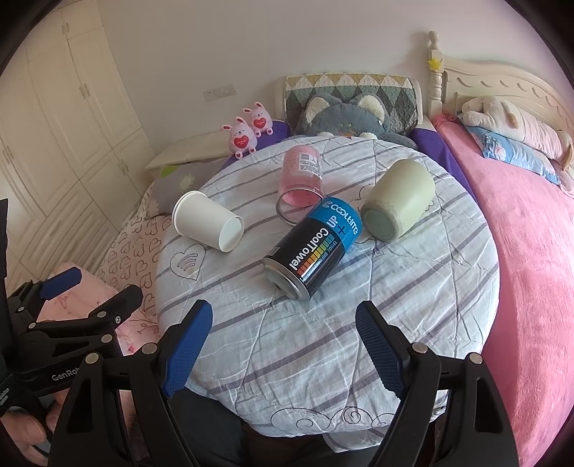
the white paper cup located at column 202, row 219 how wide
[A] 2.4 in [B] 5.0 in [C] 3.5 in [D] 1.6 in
A
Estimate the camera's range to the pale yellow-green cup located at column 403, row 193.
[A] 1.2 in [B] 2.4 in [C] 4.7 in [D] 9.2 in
D
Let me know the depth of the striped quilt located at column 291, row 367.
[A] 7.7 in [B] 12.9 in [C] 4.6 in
A
